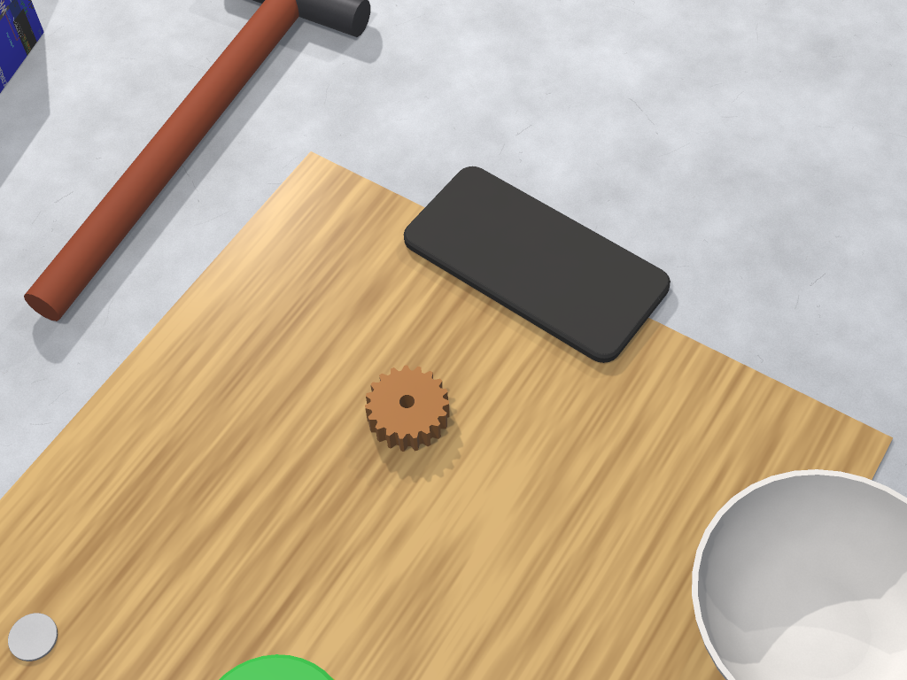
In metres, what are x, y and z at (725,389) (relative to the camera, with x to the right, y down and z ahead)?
(0.157, 0.028, 0.721)

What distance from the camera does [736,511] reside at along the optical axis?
2.108 feet

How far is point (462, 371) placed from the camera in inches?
28.77

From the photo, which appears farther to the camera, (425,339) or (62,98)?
(62,98)

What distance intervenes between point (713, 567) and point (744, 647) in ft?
0.139

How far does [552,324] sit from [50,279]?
299 mm

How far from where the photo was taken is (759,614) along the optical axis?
25.40 inches

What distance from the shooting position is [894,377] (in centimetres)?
72.5

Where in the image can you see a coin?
(33,637)

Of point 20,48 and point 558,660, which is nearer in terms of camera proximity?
point 558,660

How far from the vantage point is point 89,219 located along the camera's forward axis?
0.768 m

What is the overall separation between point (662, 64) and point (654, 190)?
0.112 meters

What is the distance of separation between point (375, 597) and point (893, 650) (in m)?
0.265

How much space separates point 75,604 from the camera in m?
0.660

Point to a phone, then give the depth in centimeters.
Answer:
(538,263), 76.1 centimeters

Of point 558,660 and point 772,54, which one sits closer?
point 558,660

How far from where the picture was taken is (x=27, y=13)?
861 mm

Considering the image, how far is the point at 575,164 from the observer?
81.4 cm

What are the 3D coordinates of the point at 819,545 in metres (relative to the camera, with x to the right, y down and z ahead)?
(0.193, 0.109, 0.660)
